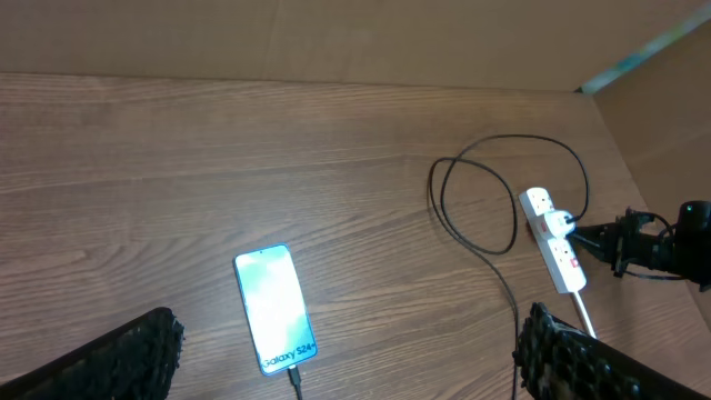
Input: Which one is closer to the lens, the socket or the phone, in this image?
Output: the phone
Input: What does the phone measure across?
Output: 0.076 metres
Input: Length of the phone (longest side)?
Output: 0.155 metres
